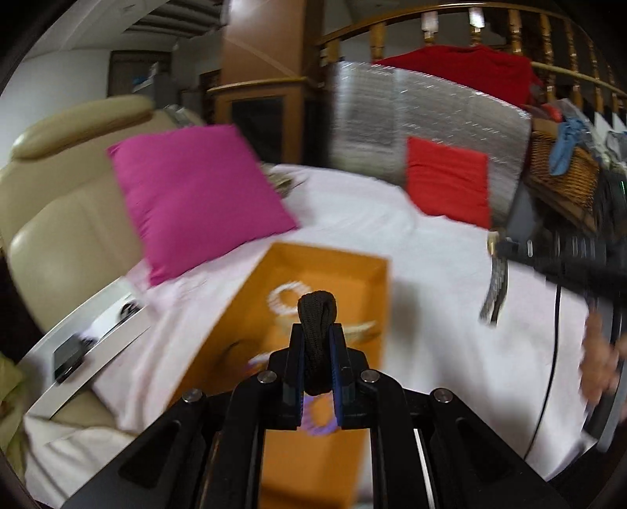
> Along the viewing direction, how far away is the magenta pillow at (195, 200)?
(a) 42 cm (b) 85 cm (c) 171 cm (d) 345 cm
(a)
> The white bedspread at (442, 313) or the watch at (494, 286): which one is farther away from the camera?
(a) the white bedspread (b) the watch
(a)
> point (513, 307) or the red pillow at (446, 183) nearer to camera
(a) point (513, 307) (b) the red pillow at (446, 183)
(a)
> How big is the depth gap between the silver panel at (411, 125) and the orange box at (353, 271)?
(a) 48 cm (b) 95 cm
(a)
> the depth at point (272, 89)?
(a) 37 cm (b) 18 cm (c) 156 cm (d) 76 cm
(d)
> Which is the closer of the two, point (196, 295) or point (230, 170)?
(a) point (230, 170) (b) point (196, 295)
(b)
